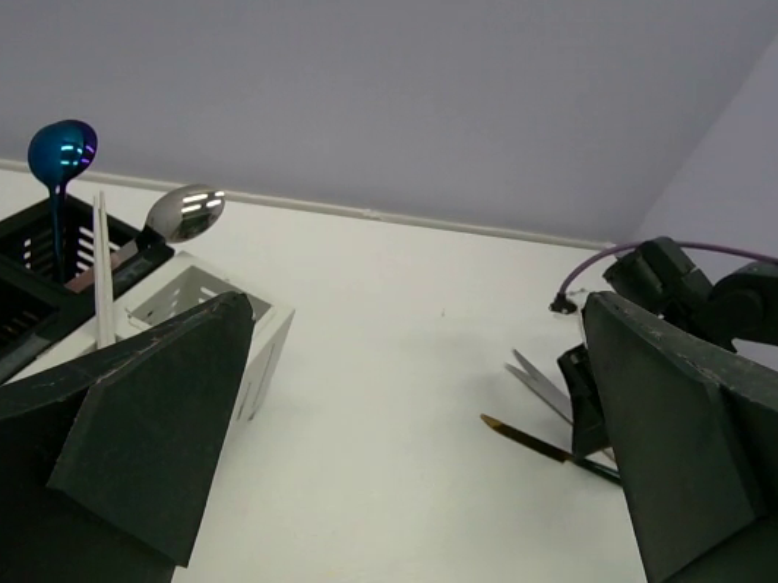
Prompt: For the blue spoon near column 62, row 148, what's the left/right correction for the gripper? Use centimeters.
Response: left: 28.9 cm

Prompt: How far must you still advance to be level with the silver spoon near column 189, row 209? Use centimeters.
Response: 23.0 cm

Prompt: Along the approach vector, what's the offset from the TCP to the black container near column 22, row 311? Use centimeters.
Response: 12.7 cm

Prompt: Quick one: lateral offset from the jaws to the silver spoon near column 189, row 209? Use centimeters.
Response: left: 19.6 cm

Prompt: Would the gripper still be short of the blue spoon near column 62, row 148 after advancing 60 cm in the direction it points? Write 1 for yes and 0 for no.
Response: 0

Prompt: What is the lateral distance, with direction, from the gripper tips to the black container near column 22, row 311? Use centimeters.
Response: left: 28.0 cm

